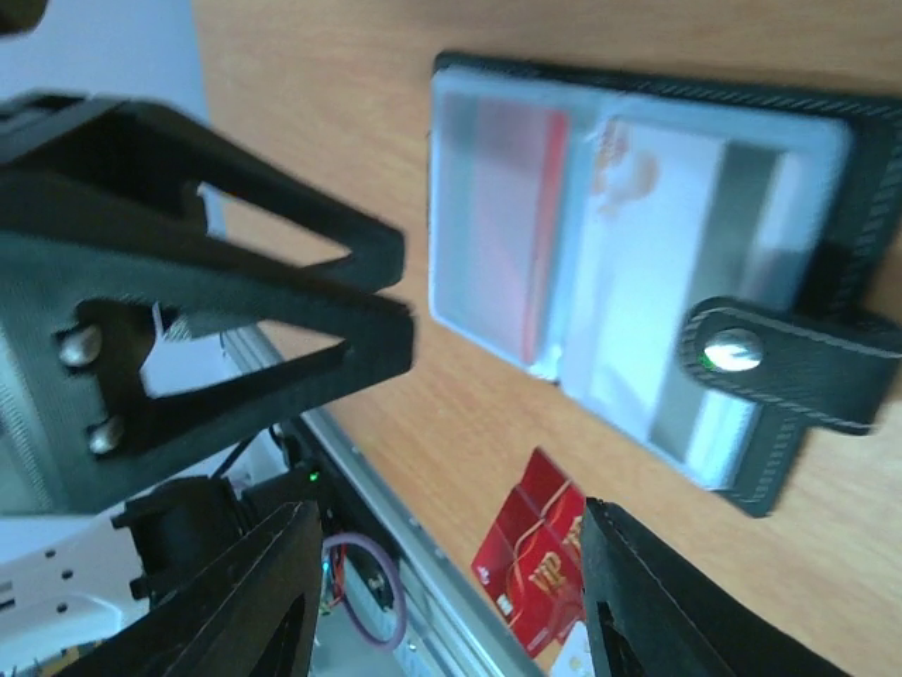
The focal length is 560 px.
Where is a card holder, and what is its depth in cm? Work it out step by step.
Location: (634, 240)
Edge pixels: (643, 444), (680, 79)
Size in pixels = sqrt((680 - 643)^2 + (444 - 79)^2) = 367 px
Actual size: about 9.8 cm
Distance = focal length * actual size / size in pixels = 560 * 9.8 / 367 = 15.0 cm
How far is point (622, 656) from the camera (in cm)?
8.0
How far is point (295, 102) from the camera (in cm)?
32.7
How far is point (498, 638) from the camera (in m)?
0.31
